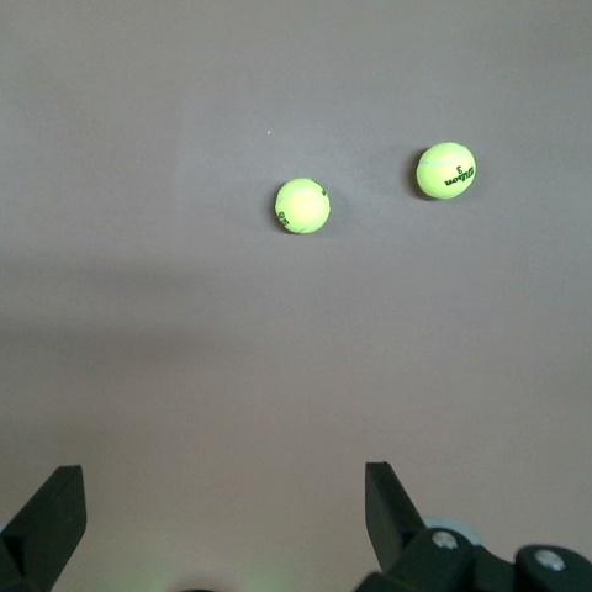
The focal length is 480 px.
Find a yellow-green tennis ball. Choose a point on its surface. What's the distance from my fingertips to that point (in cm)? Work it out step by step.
Where the fingertips would meet: at (225, 471), depth ≈ 16.4 cm
Yellow-green tennis ball: at (447, 165), depth ≈ 57.2 cm
Forward = object depth - fingertip depth = 57.2 - 16.4 = 40.8 cm
Right of the fingertips ≈ 24.0 cm
Down from the fingertips ≈ -21.9 cm
Straight-line distance = √(forward² + right² + down²) = √(40.8² + 24.0² + (-21.9)²) = 52.2 cm
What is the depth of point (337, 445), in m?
0.683
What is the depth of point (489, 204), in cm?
63.8
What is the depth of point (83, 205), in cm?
61.1
